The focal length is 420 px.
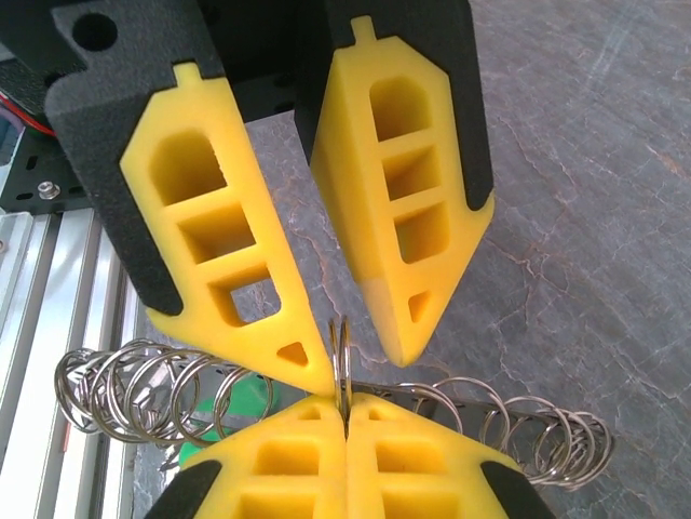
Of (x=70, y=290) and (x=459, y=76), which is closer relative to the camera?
(x=459, y=76)

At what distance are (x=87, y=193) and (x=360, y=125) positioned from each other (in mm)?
46

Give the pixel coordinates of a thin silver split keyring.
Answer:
(340,351)

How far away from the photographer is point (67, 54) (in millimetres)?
74

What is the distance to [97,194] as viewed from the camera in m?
0.07

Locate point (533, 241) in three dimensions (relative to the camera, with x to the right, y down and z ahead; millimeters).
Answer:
(125, -10, 285)

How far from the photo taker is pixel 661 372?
0.23 meters

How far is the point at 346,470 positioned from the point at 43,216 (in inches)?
12.85

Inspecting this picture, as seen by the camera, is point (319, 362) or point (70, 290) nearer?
point (319, 362)

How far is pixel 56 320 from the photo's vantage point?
0.831 ft

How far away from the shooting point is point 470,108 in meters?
0.08

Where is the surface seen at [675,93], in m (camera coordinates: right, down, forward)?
(0.293, -0.146, 0.376)

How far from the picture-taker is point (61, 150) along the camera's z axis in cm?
32.1

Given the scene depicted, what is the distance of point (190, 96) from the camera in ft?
0.22

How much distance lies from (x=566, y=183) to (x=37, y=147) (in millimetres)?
405

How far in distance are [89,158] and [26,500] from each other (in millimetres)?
221

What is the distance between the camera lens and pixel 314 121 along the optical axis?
0.10 metres

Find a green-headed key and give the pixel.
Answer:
[246,398]
